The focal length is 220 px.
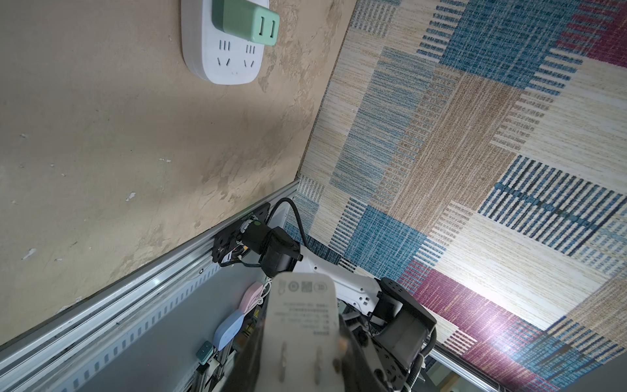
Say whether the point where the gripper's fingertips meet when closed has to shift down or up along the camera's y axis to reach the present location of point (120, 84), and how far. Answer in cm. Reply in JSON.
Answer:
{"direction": "up", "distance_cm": 13.3}

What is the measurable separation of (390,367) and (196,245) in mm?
334

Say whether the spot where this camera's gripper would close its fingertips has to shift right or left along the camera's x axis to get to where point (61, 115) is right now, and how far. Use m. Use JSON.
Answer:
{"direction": "left", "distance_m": 0.174}

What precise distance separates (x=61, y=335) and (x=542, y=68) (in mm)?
917

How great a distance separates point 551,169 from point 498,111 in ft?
0.564

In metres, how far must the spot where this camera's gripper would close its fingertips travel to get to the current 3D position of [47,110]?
0.212

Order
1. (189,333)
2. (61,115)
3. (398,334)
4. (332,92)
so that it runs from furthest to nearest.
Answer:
(332,92) > (189,333) > (398,334) > (61,115)

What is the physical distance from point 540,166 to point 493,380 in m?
0.636

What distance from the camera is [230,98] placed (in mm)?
305

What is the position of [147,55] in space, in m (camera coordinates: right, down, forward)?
(-0.135, -0.110, 0.192)

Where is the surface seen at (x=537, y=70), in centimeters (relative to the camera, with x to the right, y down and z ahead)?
(52.5, -24.6, 48.5)

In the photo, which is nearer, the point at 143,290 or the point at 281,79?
the point at 143,290

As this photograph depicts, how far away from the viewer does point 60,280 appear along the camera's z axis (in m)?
0.210

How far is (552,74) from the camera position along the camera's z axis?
18.81 inches

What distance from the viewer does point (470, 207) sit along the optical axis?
1.962 ft

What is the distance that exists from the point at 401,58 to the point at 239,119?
0.489 m

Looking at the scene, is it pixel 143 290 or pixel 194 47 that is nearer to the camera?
pixel 194 47

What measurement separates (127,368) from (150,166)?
1.100 feet

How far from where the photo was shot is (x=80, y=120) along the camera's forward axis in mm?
171

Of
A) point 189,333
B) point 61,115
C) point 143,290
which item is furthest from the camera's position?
point 189,333

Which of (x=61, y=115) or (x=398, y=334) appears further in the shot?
(x=398, y=334)

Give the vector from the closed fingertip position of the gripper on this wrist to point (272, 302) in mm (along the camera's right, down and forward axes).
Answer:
(-12, -3, 6)

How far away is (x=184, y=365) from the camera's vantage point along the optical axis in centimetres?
55.6

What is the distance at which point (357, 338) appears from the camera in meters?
0.079

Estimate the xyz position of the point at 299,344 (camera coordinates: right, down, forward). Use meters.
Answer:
(-0.001, 0.058, 0.087)

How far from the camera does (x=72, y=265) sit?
21.4 centimetres

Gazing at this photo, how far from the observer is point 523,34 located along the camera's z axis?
48.1 centimetres
